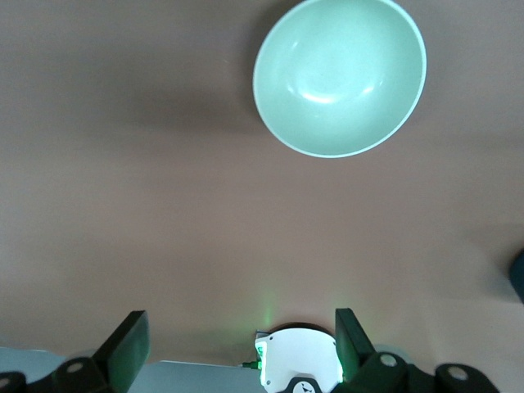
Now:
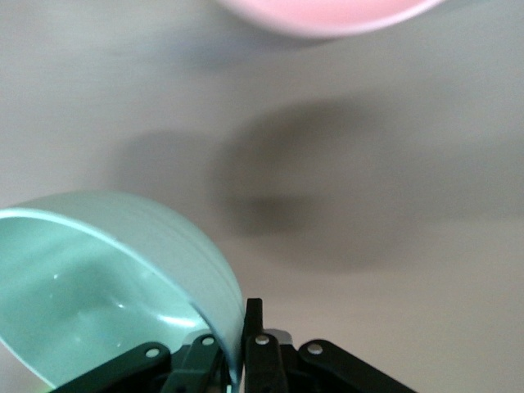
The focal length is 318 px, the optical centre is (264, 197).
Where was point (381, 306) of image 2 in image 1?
[168, 138]
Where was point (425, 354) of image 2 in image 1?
[203, 182]
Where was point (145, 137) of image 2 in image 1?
out of view
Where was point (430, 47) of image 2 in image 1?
out of view
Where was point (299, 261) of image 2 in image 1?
[103, 93]
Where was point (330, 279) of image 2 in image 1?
[129, 112]
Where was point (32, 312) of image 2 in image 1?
out of view
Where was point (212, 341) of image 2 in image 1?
on the gripper
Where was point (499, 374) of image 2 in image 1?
[249, 197]
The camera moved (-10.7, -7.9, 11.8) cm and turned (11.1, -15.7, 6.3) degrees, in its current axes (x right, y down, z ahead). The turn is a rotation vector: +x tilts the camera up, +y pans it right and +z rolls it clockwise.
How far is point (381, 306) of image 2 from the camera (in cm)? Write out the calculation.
In image 1: (168, 138)
Lens distortion: small
With the camera's turn undone = (168, 138) rotated by (-11.1, 15.7, -6.3) degrees = (256, 207)
Disparity in x = 256 - 381 = -125 px
Pixels from centre = 256 - 264 = -8 px
Depth = (focal length × move right - pixels from centre × move ahead) / disparity = (318 × (-10.7) - (-8) × 11.8) / (-125) = (-3402.6 - (-94.4)) / (-125) = -3308.2 / (-125) = 26.5 cm
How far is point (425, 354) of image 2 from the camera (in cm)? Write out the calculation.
In image 1: (203, 182)
Lens distortion: small
With the camera's turn undone = (203, 182) rotated by (-11.1, 15.7, -6.3) degrees = (293, 246)
Disparity in x = 293 - 425 = -132 px
Pixels from centre = 293 - 264 = 29 px
Depth = (focal length × move right - pixels from centre × move ahead) / disparity = (318 × (-10.7) - 29 × 11.8) / (-132) = (-3402.6 - 342.2) / (-132) = -3744.8 / (-132) = 28.4 cm
